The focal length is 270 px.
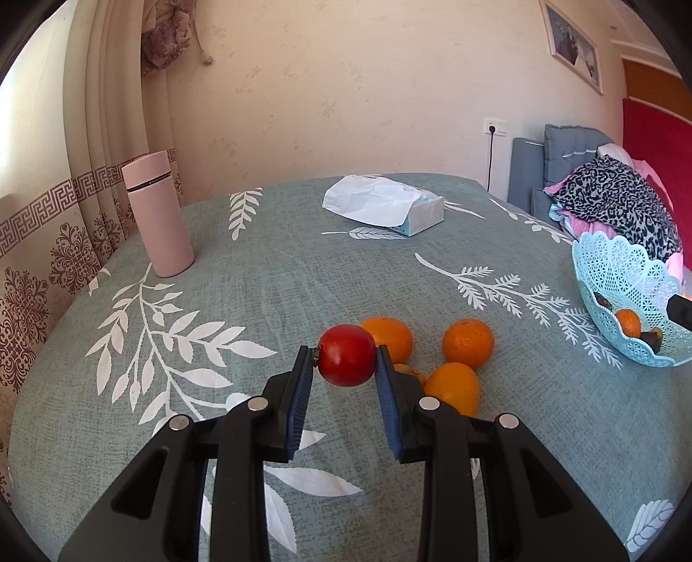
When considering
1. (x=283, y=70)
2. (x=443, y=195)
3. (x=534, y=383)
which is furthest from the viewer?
(x=283, y=70)

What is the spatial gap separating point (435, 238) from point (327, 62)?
0.95 m

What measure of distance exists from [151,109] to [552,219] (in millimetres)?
1940

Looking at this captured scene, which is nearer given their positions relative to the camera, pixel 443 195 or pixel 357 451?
pixel 357 451

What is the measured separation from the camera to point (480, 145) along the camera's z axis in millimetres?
1137

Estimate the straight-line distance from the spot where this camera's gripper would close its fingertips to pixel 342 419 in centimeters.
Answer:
5.4

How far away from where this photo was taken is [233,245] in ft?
1.15

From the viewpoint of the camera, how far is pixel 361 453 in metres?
0.13

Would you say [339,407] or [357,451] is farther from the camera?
[339,407]

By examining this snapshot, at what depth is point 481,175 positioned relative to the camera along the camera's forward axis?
4.056 ft

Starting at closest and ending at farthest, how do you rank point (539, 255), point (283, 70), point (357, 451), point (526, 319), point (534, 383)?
point (357, 451) < point (534, 383) < point (526, 319) < point (539, 255) < point (283, 70)

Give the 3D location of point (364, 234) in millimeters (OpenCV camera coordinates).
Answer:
(29, -68, 354)

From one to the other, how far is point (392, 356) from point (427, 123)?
122.0cm

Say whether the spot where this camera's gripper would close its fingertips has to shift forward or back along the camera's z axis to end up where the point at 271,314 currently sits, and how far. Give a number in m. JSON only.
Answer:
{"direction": "forward", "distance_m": 0.105}

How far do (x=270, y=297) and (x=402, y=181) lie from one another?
1.292ft

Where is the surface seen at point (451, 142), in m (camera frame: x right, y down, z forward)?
(0.533, -0.705, 1.096)

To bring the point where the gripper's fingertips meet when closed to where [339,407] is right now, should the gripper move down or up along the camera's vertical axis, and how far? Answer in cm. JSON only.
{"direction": "down", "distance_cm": 4.4}

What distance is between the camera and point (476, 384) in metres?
0.14

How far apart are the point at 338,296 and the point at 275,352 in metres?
0.08

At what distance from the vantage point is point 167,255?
289 millimetres

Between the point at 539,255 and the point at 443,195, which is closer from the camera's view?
the point at 539,255

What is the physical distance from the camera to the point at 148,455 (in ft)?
0.16

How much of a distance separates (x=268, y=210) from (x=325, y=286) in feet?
0.75

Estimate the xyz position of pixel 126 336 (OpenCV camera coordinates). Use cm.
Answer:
(-21.9, 5.2, 20.0)

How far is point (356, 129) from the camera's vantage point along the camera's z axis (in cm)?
96.7

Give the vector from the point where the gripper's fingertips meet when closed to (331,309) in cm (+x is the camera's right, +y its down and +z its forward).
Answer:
(-1.0, -1.3, 10.8)

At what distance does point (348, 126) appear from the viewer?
95.2 cm
